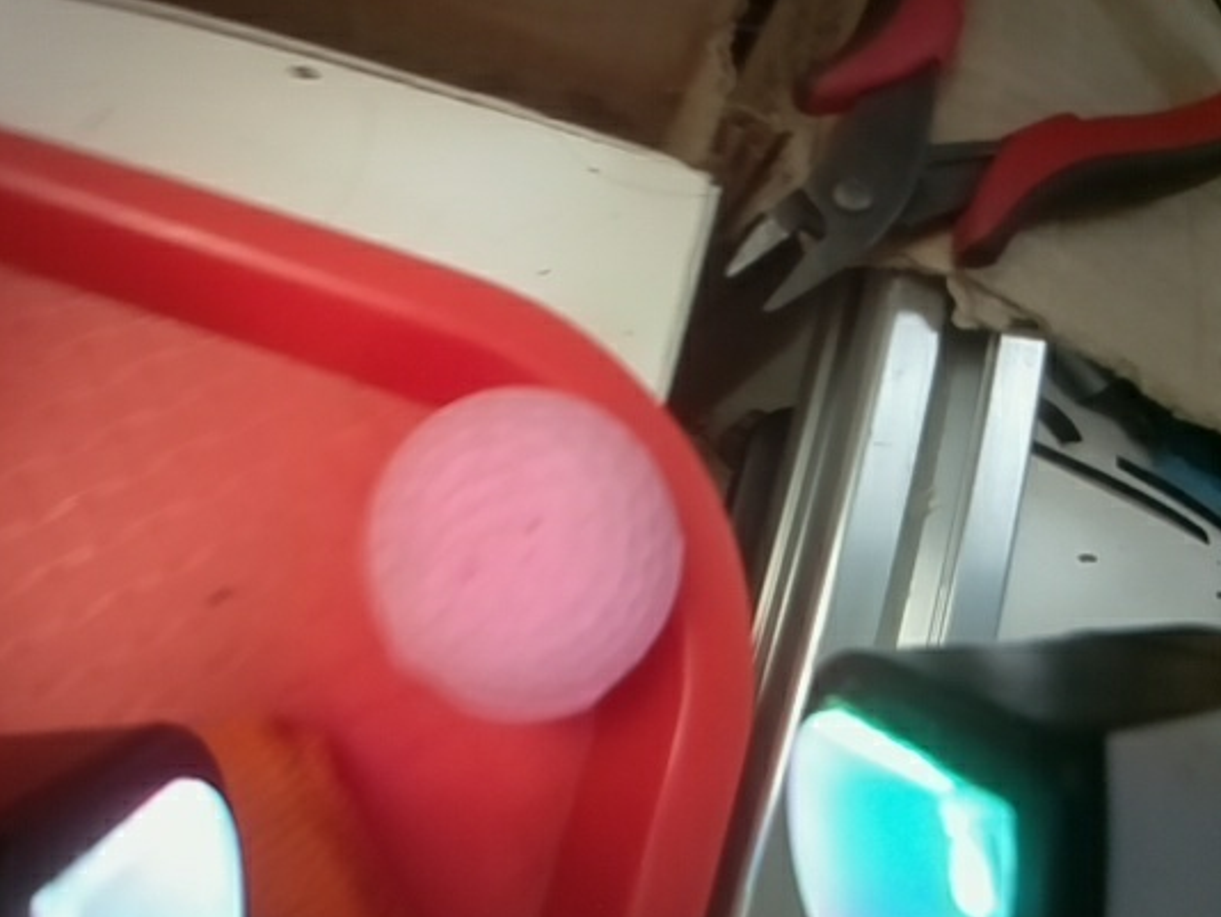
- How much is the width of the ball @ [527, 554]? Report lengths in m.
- Around 0.040 meters, I'd say.
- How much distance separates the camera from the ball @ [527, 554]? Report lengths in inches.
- About 3.4 inches from the camera.
